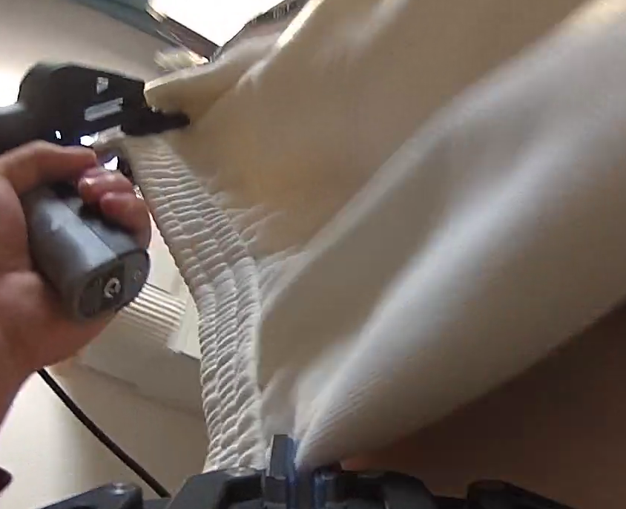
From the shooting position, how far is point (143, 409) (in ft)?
3.92

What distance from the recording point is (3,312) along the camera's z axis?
0.20 meters

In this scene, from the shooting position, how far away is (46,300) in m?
0.21

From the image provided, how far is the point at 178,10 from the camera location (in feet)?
3.41

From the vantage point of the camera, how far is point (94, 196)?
0.783 feet

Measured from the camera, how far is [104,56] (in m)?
1.84

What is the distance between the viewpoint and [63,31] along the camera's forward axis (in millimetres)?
1814

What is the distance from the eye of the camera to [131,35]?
71.04 inches

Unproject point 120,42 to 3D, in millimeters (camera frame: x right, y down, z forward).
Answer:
(-683, -784, 1821)

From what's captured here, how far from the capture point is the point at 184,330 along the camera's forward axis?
102.9 cm
